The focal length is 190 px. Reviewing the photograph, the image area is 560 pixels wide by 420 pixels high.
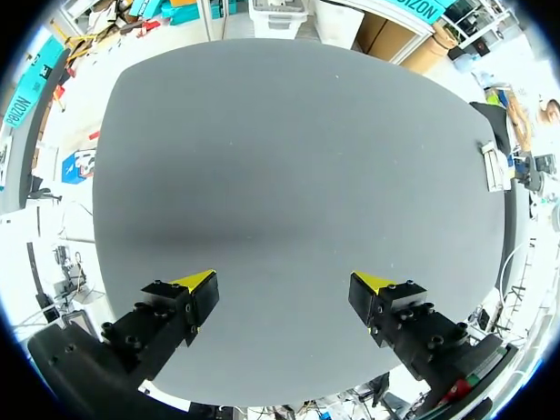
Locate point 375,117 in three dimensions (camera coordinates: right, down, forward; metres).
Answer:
(0.155, -0.150, 0.259)

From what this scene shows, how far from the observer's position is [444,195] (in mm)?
278

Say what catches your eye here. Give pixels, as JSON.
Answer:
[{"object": "bag", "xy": [493, 164]}]

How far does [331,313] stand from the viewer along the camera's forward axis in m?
0.249

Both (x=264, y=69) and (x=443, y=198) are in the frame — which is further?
(x=443, y=198)

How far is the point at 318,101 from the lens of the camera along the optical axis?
0.811 feet

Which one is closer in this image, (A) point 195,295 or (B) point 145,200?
(A) point 195,295

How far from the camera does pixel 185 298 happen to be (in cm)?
7.2

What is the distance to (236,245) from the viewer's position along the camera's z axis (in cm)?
23.4

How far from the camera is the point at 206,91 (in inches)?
8.98

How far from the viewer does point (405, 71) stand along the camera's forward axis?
0.896 feet

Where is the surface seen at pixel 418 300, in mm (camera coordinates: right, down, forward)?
(61, 40, 62)

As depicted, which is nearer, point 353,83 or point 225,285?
point 225,285

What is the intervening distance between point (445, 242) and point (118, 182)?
59.4 cm

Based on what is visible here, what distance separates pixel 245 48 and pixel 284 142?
192mm

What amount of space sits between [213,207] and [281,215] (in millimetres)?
86

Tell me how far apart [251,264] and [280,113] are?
204 millimetres

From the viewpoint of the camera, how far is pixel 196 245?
0.228 meters
